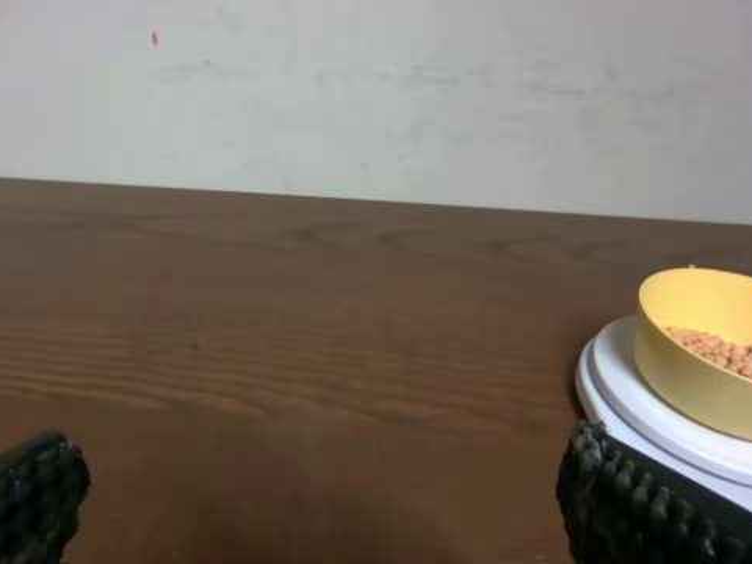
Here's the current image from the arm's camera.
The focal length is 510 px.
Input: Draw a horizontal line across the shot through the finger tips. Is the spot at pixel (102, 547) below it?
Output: Yes.
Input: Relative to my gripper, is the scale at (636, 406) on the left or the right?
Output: Right, no doubt.
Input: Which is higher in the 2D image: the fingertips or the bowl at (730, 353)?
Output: In the 2D image, the bowl at (730, 353) appears higher than the fingertips.
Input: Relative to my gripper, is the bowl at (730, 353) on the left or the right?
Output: Right, no doubt.
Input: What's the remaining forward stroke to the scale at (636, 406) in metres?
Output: Around 0.160 meters forward.
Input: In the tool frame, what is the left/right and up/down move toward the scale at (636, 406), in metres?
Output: It's 0.179 meters right and 0.120 meters down in the gripper's frame.
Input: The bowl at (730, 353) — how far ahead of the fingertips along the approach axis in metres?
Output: The bowl at (730, 353): 0.199 meters.
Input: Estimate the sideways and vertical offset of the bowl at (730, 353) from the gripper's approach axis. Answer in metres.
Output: The alignment correction needed for the bowl at (730, 353) in the gripper frame is 0.258 meters right and 0.110 meters down.
